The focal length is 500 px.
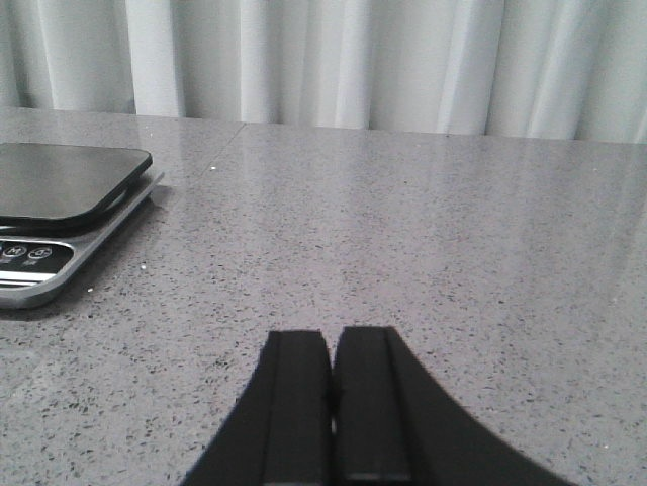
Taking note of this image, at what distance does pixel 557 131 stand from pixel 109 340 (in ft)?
2.084

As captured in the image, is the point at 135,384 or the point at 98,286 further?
the point at 98,286

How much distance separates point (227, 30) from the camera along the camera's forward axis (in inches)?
26.41

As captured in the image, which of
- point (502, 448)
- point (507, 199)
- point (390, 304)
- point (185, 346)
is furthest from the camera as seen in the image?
point (507, 199)

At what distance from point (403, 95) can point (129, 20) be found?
379 mm

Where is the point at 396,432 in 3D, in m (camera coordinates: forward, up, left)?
(0.078, -0.031, -0.012)

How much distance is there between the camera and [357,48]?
2.153 ft

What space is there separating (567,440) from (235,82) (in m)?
0.611

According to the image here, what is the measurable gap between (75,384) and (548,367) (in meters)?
0.228

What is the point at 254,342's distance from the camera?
0.852 ft

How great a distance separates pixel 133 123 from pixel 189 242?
0.374 metres

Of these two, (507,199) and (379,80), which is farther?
(379,80)

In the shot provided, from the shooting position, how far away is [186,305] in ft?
0.944

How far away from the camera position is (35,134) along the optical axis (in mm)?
593

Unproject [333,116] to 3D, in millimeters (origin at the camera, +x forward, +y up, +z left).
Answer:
(704, 161, -18)

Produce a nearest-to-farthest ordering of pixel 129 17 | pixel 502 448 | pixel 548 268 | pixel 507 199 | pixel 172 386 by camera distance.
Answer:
pixel 502 448 < pixel 172 386 < pixel 548 268 < pixel 507 199 < pixel 129 17

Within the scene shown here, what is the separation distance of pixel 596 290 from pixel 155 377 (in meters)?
0.274

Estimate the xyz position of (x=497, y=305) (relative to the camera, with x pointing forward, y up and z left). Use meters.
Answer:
(0.303, -0.045, -0.108)

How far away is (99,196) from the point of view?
1.095 ft

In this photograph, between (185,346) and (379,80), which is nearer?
(185,346)

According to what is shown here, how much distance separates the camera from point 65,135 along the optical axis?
1.950 ft

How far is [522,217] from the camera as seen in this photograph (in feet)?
1.417

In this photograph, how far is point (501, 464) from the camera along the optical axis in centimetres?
6.5
